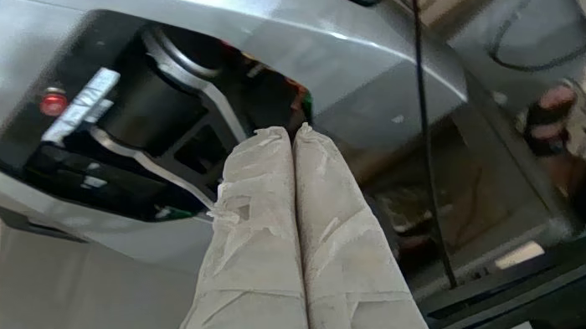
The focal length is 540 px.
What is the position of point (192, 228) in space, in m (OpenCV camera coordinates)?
(-0.156, 0.100, 0.825)

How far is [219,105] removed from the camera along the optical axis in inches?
26.29

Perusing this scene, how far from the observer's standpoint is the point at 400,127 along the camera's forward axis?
2.552 feet

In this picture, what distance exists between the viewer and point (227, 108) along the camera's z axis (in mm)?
667

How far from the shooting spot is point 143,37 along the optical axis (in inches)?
23.86

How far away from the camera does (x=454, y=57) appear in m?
0.83

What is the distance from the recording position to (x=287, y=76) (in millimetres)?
677

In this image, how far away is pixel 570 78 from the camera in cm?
116.1

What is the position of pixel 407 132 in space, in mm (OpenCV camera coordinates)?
(160, -45, 789)

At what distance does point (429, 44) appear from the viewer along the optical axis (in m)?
0.75

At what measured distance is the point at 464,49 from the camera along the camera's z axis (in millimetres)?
1019
